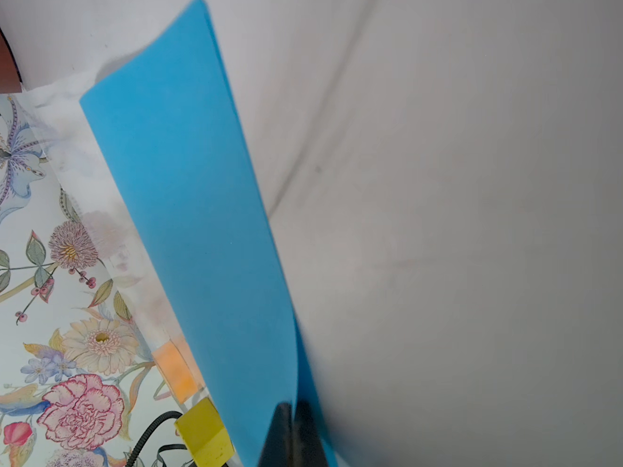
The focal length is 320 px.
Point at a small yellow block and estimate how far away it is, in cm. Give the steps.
Pixel: (202, 430)
Edges: (190, 408), (221, 466)
Apparent size = √((221 - 190)² + (466 - 408)²) = 66 px
Physical size ≈ 5.3 cm
Depth = focal length × physical size / apparent size = 320 × 5.3 / 66 = 25.7 cm
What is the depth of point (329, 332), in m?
0.07
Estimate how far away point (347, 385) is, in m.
0.07
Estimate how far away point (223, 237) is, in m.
0.08
